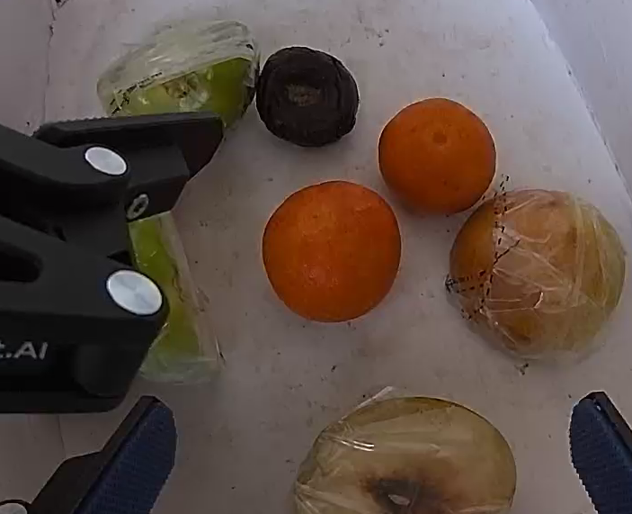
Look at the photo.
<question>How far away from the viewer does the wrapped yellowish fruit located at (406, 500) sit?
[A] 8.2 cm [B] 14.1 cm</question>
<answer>B</answer>
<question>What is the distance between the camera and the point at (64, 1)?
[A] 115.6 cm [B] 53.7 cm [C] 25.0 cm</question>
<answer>C</answer>
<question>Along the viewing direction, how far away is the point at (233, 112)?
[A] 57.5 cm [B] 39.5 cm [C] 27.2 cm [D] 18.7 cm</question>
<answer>D</answer>
